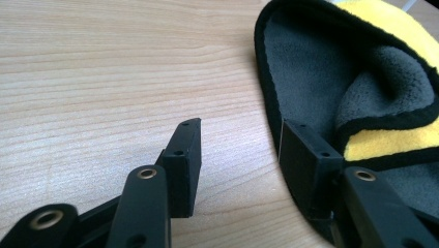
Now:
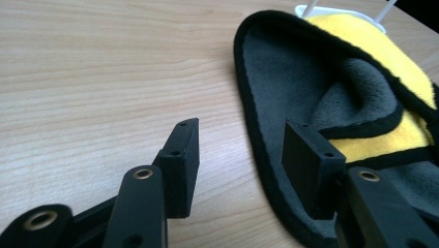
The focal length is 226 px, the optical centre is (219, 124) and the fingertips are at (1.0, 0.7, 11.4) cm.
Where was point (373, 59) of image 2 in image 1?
[407, 47]
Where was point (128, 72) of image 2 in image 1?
[146, 56]
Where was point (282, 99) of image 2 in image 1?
[304, 89]
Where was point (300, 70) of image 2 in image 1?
[324, 59]
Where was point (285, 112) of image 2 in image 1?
[307, 102]
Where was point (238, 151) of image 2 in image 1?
[259, 141]
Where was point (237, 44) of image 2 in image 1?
[258, 30]
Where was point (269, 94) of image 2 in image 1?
[291, 83]
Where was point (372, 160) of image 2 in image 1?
[400, 156]
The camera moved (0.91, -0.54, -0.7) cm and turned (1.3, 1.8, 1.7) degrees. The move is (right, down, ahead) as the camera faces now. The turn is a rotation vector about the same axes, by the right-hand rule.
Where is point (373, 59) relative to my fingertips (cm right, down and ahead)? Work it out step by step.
Same point in image 1: (407, 47)
Lens distortion: small
Corrected for the turn = (407, 47) rotated by (-1.3, -1.8, -1.7) degrees = (392, 49)
Parallax in x = 392 - 373 = 19 px
Pixels from centre = 392 - 219 = 173 px
Depth = (focal length * move right - pixels from centre * move ahead) / parallax = (226 * 0.91 - 173 * (-0.7)) / 19 = (205.66 - (-121.1)) / 19 = 326.76 / 19 = 17.2 cm
Right of the camera = (x - centre x) * depth / focal length = (373 - 219) * 17.2 / 226 = 11.7 cm
Down from the camera = (y - centre y) * depth / focal length = (59 - 124) * 17.2 / 226 = -4.9 cm
From the fingertips = (right, down, depth) - fingertips = (11.7, -4.9, 17.2) - (1.0, 0.7, 11.4) = (10.7, -5.6, 5.8) cm
Between the fingers? no
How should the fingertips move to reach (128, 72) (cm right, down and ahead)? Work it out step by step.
Same point in image 1: (146, 56)
Lens distortion: small
Corrected for the turn = (146, 56) rotated by (-1.3, -1.8, -1.7) degrees = (137, 63)
Parallax in x = 137 - 128 = 9 px, too small to triangulate
Depth by eye: about 17.7 cm
Right of the camera = (x - centre x) * depth / focal length = (128 - 219) * 17.7 / 226 = -7.1 cm
Down from the camera = (y - centre y) * depth / focal length = (72 - 124) * 17.7 / 226 = -4.1 cm
From the fingertips = (right, down, depth) - fingertips = (-7.1, -4.1, 17.7) - (1.0, 0.7, 11.4) = (-8.1, -4.8, 6.3) cm
Between the fingers? no
